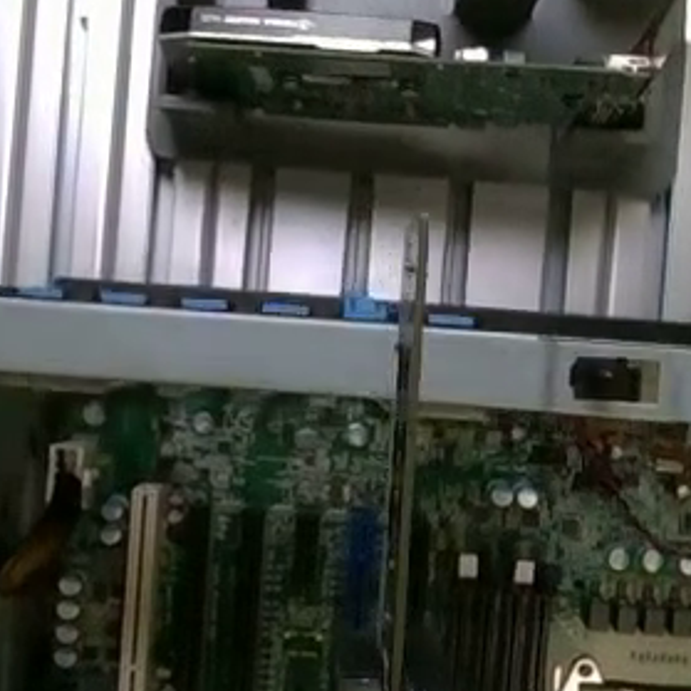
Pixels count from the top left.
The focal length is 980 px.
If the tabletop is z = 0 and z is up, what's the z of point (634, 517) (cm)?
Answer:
about 1.7 cm
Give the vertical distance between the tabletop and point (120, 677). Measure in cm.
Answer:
about 2.8 cm
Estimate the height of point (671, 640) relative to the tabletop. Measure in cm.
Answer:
about 1.9 cm
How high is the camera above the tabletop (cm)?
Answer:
about 38.7 cm
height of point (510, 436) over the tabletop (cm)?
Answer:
about 1.7 cm
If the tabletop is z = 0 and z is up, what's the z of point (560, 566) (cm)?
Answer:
about 2.0 cm
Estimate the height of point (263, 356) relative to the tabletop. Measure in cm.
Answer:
about 16.7 cm
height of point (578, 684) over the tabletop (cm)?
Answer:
about 1.9 cm
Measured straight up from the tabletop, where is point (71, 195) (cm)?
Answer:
about 0.0 cm
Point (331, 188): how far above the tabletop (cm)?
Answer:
about 0.0 cm
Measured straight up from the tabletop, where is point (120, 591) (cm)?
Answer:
about 1.7 cm
